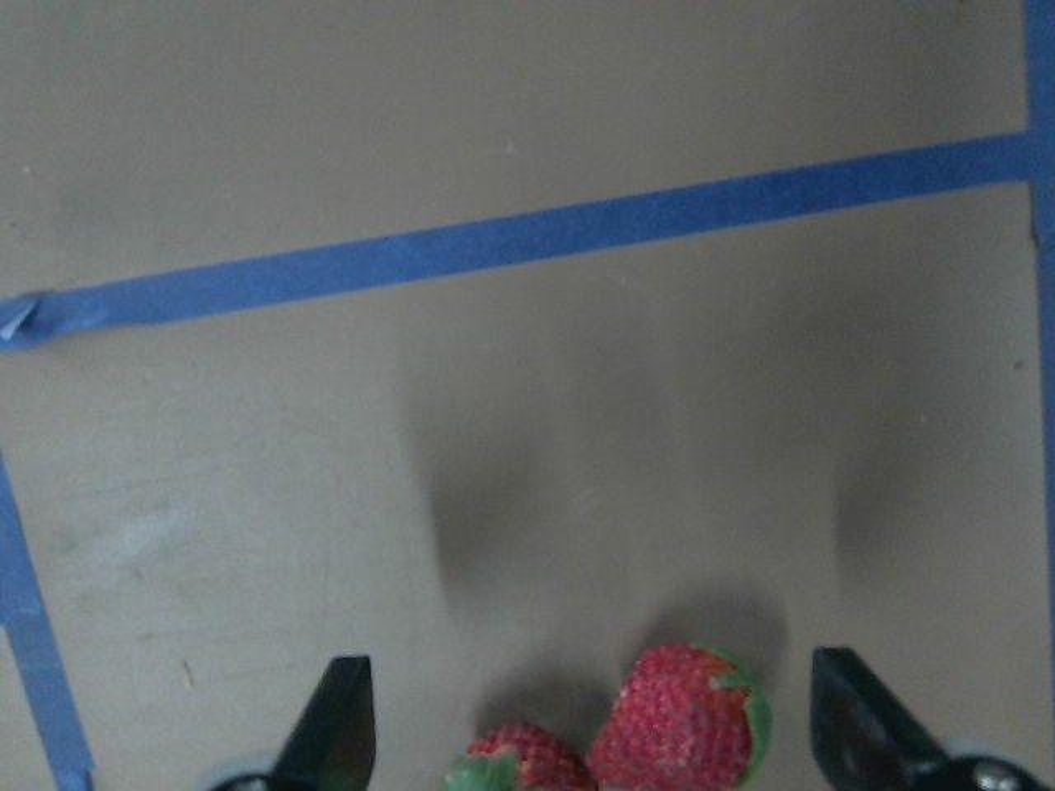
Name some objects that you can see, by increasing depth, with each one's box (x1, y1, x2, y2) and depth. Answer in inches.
- red strawberry: [587, 643, 770, 791], 6.2 in
- blue tape: [0, 133, 1037, 349], 6.3 in
- blue tape: [0, 456, 92, 791], 6.8 in

